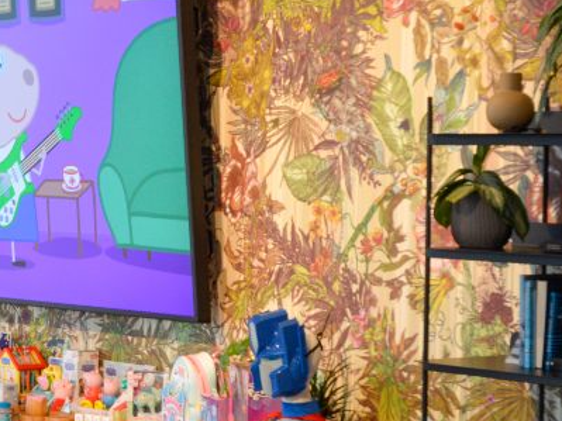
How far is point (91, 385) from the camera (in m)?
5.738
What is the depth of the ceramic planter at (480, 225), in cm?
425.0
